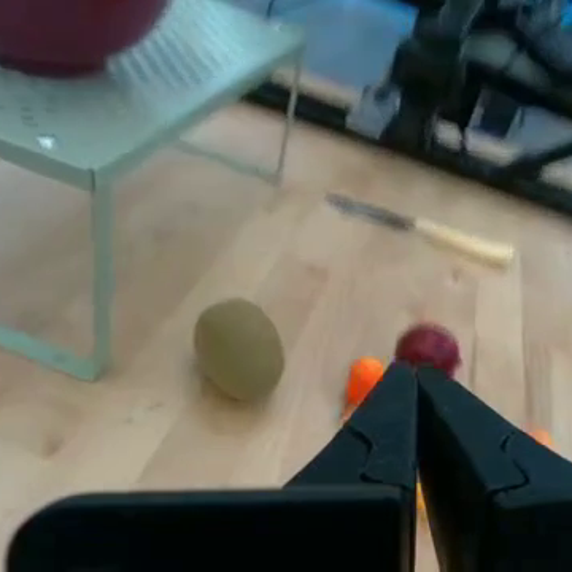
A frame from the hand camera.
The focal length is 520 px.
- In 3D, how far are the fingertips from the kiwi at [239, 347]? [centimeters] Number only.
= 23.2
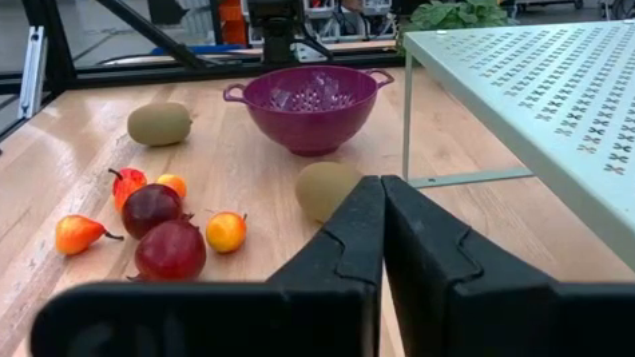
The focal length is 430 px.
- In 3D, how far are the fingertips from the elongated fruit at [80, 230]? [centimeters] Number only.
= 32.5
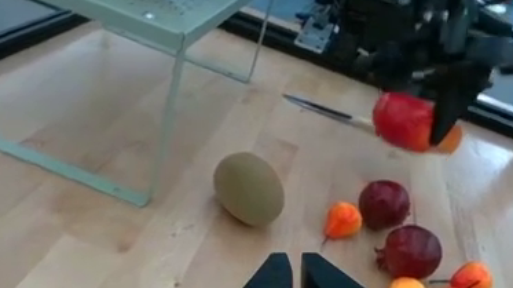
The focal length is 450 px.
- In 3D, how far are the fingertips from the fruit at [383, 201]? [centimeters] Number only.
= 32.4
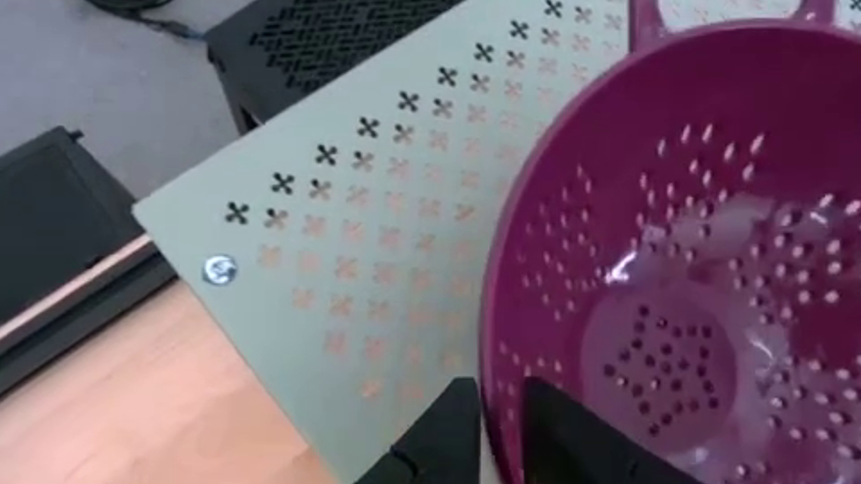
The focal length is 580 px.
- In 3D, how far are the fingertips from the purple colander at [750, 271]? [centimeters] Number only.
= 9.4
